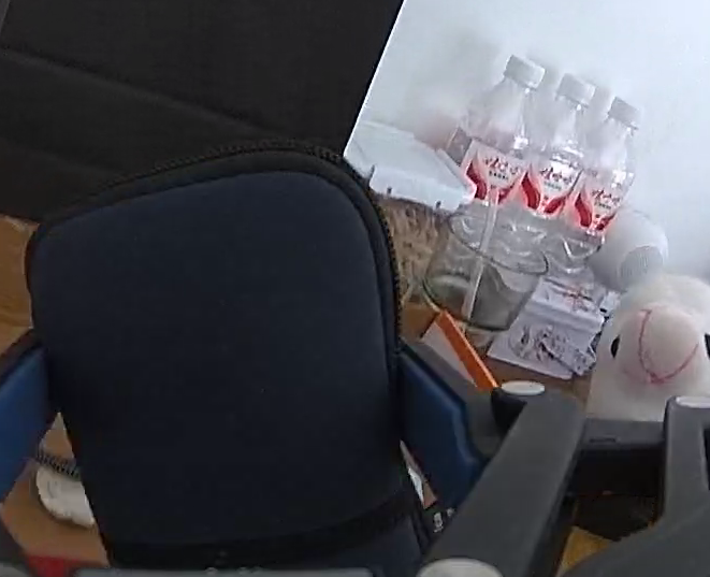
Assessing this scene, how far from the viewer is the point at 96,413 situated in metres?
0.137

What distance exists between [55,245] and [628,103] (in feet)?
2.179

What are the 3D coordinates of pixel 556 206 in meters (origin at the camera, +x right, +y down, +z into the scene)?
(0.186, -0.070, 0.717)

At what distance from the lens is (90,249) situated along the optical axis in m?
0.136

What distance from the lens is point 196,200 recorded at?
13.6 cm

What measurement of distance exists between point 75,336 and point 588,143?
2.145ft

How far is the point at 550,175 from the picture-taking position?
702 mm

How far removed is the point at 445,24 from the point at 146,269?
0.579 metres

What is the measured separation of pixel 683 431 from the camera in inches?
3.66

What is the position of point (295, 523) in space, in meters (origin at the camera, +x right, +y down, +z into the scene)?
(-0.009, 0.042, 0.140)

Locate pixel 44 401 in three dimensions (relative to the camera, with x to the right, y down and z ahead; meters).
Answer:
(-0.055, 0.022, 0.136)

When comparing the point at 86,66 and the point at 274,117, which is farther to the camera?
the point at 274,117

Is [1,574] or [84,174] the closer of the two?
[1,574]

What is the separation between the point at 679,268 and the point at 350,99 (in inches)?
20.08

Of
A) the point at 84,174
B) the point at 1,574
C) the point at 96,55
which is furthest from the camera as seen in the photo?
the point at 84,174

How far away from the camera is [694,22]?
71.4 cm

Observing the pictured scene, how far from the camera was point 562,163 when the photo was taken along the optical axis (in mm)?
706

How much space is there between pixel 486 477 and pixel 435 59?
0.630 metres

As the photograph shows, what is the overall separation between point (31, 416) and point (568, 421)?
0.085 metres

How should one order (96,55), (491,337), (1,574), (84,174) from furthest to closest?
(491,337) → (84,174) → (96,55) → (1,574)

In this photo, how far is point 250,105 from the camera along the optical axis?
541 millimetres

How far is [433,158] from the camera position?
666 millimetres
